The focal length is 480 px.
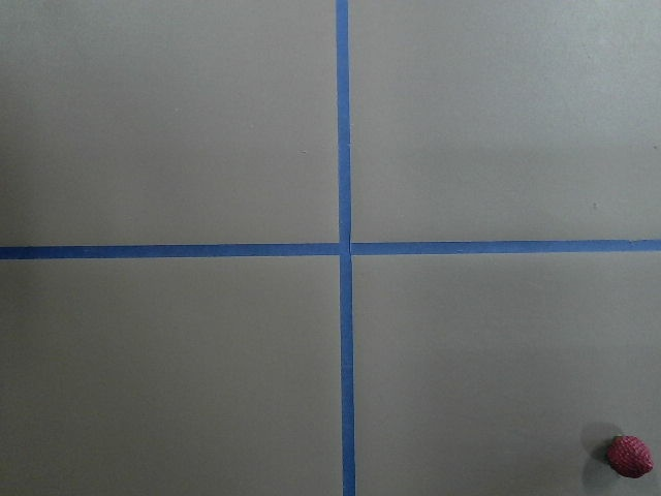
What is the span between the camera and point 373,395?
382 millimetres

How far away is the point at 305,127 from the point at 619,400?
33.6 centimetres

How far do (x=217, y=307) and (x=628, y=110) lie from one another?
37.3 cm

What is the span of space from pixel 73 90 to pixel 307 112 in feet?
0.616

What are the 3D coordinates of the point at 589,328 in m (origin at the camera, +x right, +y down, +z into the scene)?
(0.209, 0.063, 0.388)

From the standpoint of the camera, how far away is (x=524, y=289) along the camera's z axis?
1.273 feet

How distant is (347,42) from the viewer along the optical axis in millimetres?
390

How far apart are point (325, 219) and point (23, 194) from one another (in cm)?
24.1

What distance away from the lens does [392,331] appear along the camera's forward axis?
384mm

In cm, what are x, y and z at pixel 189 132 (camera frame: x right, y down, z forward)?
(-11.3, -9.5, 38.5)

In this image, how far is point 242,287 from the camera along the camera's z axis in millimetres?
382

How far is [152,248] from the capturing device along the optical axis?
0.381 m

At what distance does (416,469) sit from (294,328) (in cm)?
14.8

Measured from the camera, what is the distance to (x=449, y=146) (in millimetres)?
390

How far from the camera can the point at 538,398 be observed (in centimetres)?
38.5

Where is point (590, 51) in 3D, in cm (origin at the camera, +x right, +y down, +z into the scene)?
(21.4, -16.5, 39.6)

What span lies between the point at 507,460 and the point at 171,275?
0.305 m

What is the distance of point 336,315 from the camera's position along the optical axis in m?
0.383
